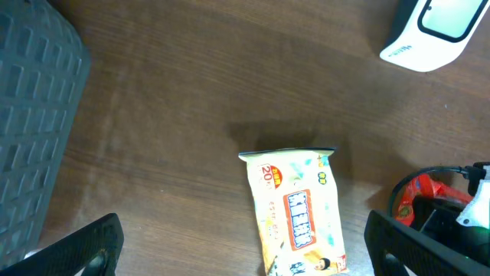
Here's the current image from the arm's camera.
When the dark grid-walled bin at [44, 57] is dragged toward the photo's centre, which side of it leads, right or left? right
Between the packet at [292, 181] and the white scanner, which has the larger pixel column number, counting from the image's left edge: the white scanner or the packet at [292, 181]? the white scanner
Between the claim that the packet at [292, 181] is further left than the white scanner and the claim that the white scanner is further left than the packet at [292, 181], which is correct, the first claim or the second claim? the first claim
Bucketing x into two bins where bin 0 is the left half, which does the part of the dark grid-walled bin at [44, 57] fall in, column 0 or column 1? column 0
